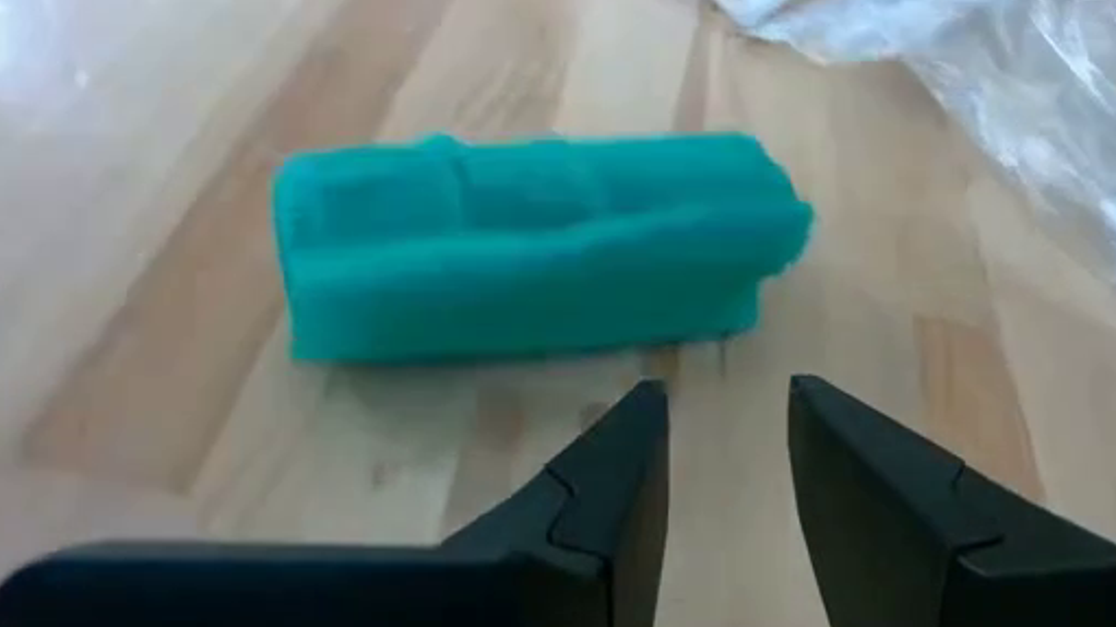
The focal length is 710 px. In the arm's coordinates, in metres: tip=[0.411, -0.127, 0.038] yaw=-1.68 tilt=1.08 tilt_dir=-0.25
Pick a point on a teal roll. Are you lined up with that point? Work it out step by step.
Teal roll: at (542, 245)
Spot straight below the gripper: (649, 526)
Gap right in the image ~ -0.029 m
Gap up in the image ~ 0.039 m
Image right, in the arm's axes = (cos(yaw), sin(yaw)) = (cos(-1.68), sin(-1.68)) = (-0.109, -0.994)
Image up, in the arm's axes = (-sin(yaw), cos(yaw)) = (0.994, -0.109)
Move = gap right * image right + gap up * image up = -0.029 * (-0.109, -0.994) + 0.039 * (0.994, -0.109) = (0.042, 0.025) m
Goal = tip + move = (0.411, -0.127) + (0.042, 0.025) = (0.453, -0.102) m
Distance to move = sqrt(0.042**2 + 0.025**2) = 0.049 m
Lined up (within 0.02 m)? 0.049 >= 0.02, so no
